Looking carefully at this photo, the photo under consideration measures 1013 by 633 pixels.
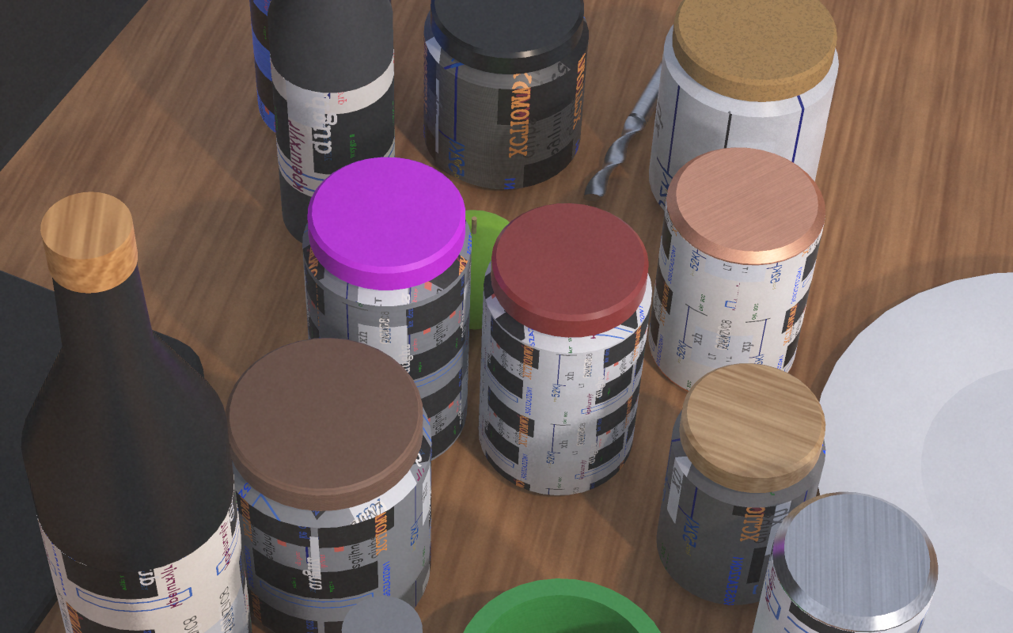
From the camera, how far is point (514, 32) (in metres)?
1.05

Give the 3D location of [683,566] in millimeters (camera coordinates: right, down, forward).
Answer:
(80, 113, 940)

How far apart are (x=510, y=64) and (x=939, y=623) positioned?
0.34 m

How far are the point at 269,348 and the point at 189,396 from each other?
28.7 cm

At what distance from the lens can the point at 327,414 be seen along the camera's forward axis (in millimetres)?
866

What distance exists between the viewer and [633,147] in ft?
3.74

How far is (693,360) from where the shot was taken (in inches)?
39.69

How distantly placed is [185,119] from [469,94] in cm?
17.7

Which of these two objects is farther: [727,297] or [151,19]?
[151,19]

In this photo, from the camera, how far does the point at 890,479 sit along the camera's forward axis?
38.99 inches

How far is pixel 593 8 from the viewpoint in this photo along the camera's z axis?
1211mm

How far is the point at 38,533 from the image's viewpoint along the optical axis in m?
0.95

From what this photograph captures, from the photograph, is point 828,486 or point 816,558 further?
point 828,486

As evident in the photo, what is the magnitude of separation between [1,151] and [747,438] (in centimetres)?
35.0

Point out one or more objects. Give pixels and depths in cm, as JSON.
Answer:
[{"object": "jar", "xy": [504, 89], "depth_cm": 105.2}]

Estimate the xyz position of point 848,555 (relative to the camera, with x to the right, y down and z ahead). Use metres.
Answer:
(0.136, 0.095, 0.827)

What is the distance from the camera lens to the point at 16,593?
0.93 meters

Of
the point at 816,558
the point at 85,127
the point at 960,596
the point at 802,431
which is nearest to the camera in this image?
the point at 816,558
